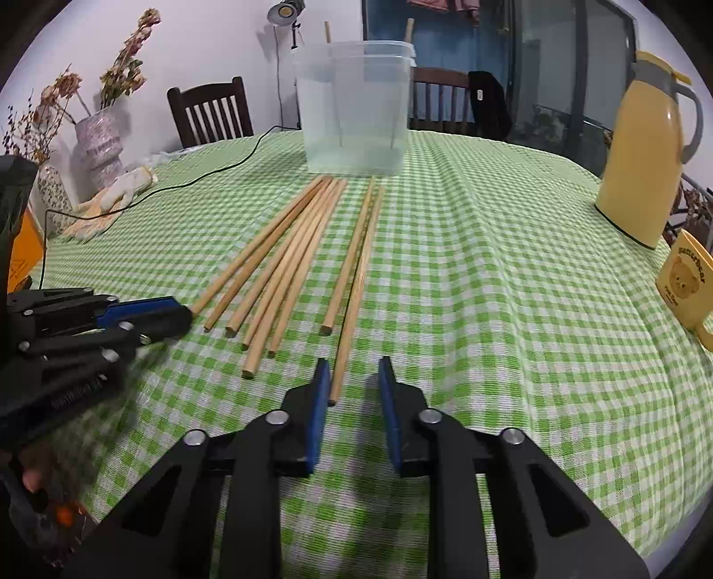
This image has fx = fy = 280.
the depth at the surface at (535, 282)?

17.5 cm

Quick check: how far is the surface at (332, 471) from the surface at (278, 115)?

196.2 cm

Check whether the surface at (506, 434) lies at a greater depth than the surface at (494, 321).

no

Which has the lower depth value, the surface at (332, 471) or the surface at (570, 237)?

the surface at (332, 471)

Relative to the camera, is the surface at (278, 115) farther off than the surface at (304, 283)?

yes

Report the point-to-point distance between the surface at (570, 237) and the surface at (535, 282).

11.7 cm

Give the 3D distance separating the surface at (494, 321) and the surface at (506, 434).

7.8 cm

